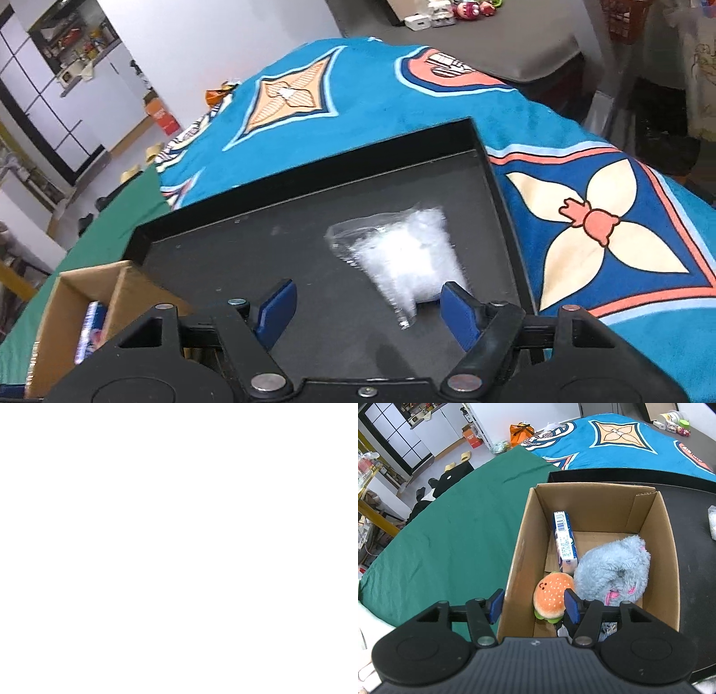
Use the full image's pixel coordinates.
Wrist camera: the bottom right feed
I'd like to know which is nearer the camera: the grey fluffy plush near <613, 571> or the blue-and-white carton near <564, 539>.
The grey fluffy plush

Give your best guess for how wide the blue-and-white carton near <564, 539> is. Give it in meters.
About 0.021 m

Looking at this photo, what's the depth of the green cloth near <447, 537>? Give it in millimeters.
About 353 mm

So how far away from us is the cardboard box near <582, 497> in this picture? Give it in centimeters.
About 17.6 cm

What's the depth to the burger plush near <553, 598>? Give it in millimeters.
About 170 mm

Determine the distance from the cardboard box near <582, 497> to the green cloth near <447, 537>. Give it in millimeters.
About 314 mm

